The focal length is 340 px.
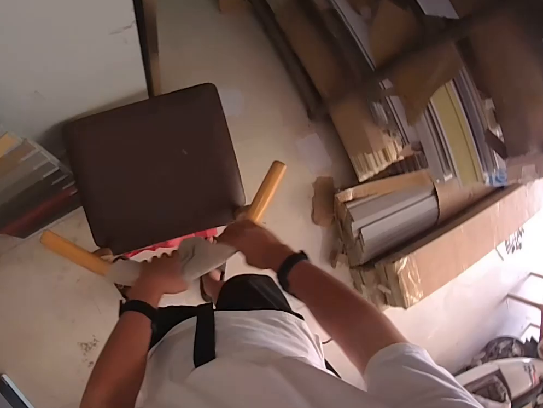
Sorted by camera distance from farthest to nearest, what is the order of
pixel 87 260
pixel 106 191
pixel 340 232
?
pixel 340 232
pixel 106 191
pixel 87 260

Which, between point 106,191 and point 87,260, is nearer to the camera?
point 87,260

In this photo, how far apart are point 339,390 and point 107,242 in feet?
2.504

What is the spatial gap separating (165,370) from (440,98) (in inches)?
37.66

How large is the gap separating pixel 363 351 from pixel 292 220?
1.031m

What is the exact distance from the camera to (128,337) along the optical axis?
0.421 m

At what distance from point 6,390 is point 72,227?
85.4 cm

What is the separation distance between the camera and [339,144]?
1469 mm

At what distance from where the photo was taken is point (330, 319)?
0.455m

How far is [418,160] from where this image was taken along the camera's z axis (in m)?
1.397

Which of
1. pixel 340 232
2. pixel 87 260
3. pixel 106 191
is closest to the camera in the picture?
pixel 87 260

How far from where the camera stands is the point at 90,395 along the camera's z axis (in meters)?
0.326

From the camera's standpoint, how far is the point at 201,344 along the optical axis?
0.461m

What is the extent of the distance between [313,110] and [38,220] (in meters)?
1.207

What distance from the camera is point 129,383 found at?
0.376m

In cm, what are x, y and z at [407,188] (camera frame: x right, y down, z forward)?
(61.6, -8.6, 143.6)

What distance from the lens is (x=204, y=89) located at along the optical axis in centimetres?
94.1

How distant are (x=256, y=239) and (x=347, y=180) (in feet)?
3.095

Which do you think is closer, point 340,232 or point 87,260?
point 87,260

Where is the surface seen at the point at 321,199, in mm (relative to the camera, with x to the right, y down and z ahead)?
(222, -24, 1479)

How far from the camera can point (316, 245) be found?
149.9cm

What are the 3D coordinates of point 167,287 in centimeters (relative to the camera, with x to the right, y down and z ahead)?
(-18.6, 14.9, 57.1)
